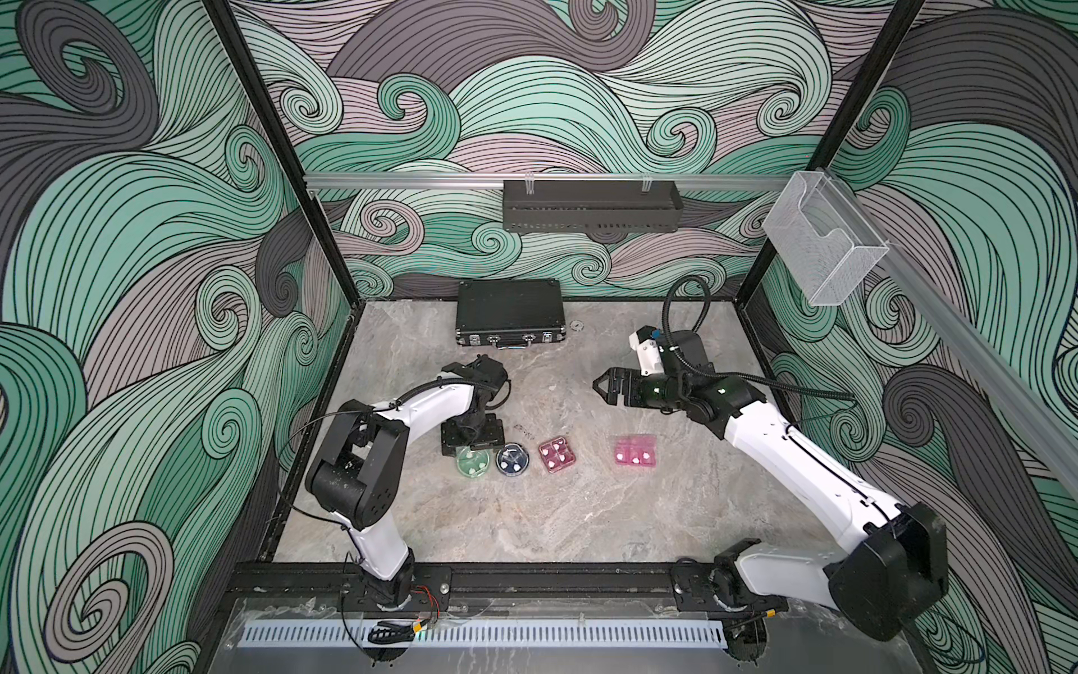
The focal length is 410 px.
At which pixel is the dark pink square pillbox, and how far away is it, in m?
(556, 454), 0.908 m
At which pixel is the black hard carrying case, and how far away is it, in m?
(517, 315), 1.131 m
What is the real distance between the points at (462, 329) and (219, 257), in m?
0.530
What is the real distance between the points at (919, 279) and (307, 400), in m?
1.296
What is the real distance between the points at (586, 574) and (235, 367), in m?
0.781
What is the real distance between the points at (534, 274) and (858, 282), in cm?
75.7
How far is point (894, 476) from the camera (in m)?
0.767
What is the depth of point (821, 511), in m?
0.456
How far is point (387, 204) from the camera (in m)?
1.039
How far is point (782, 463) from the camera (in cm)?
48.8
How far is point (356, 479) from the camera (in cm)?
47.8
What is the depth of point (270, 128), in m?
0.862
